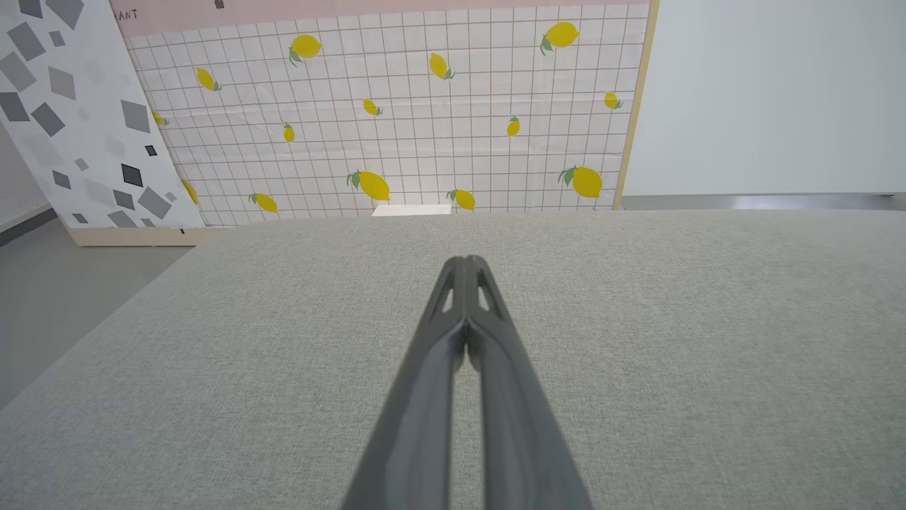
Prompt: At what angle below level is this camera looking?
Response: 34°

